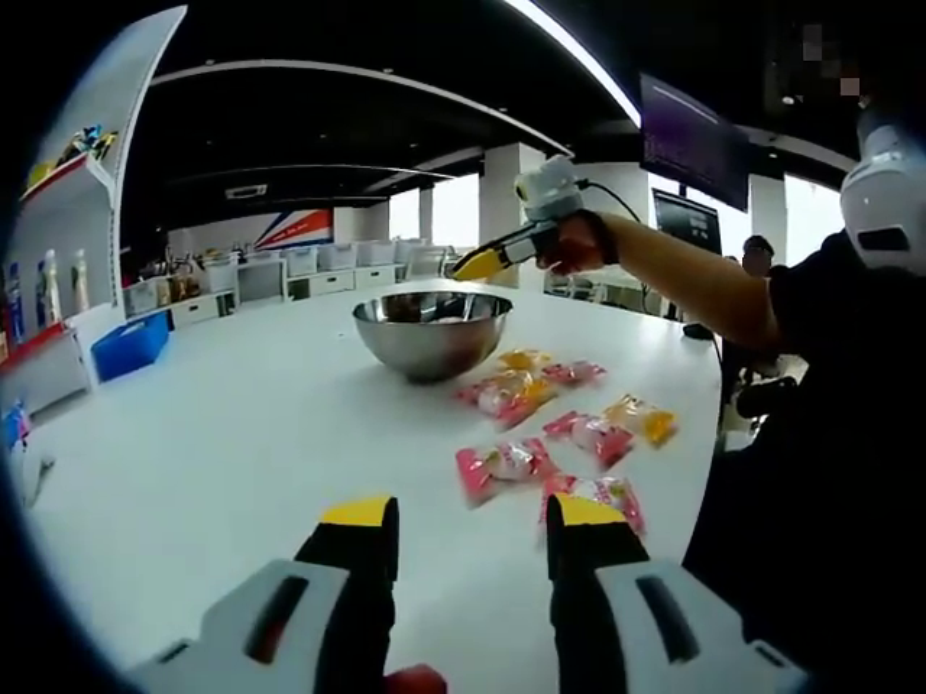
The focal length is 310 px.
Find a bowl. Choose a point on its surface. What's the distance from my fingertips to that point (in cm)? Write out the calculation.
Where the fingertips would meet: at (467, 470), depth ≈ 12.4 cm
Bowl: at (428, 336), depth ≈ 29.1 cm
Forward = object depth − fingertip depth = 29.1 − 12.4 = 16.7 cm
Right of the fingertips ≈ -4.0 cm
Down from the fingertips ≈ -6.6 cm
Total distance = √(forward² + right² + down²) = √(16.7² + (-4.0)² + (-6.6)²) = 18.4 cm
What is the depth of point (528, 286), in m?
4.461
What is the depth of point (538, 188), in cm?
32.0
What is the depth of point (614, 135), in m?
3.206
